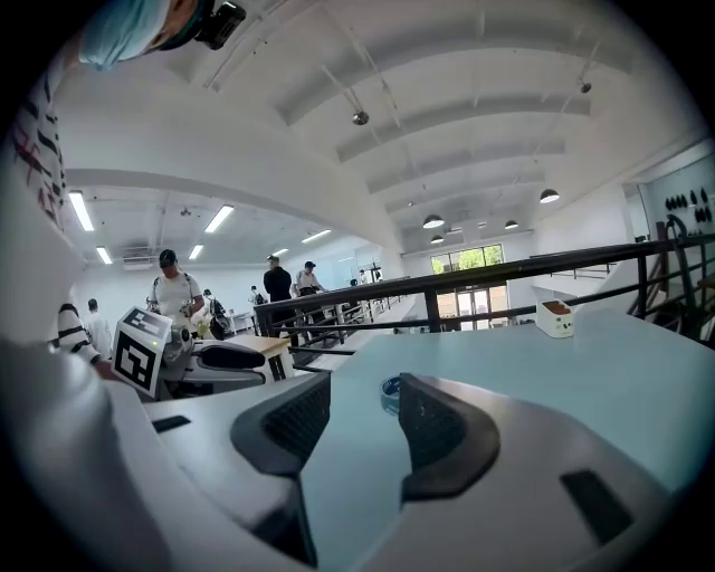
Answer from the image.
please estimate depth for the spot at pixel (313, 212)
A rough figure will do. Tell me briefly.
Roughly 2.3 meters.

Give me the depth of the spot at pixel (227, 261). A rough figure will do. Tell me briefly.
Maybe 5.0 meters.

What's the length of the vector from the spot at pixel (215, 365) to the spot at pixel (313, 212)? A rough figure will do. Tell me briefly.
Around 2.5 meters.

